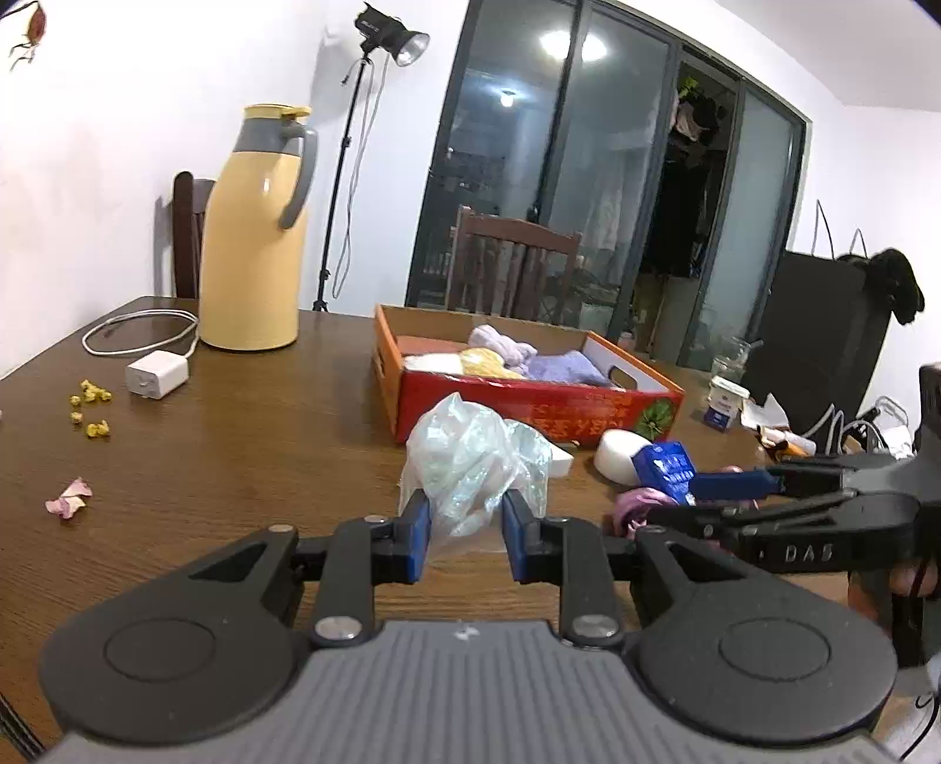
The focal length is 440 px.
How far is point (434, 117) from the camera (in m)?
1.726
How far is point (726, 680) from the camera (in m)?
0.043
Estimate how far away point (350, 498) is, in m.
0.308
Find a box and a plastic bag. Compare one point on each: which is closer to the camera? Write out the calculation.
Box: at (563, 412), depth ~ 42.0 cm
Plastic bag: at (469, 455), depth ~ 14.0 cm
Depths: 14.0 < 42.0
Answer: plastic bag
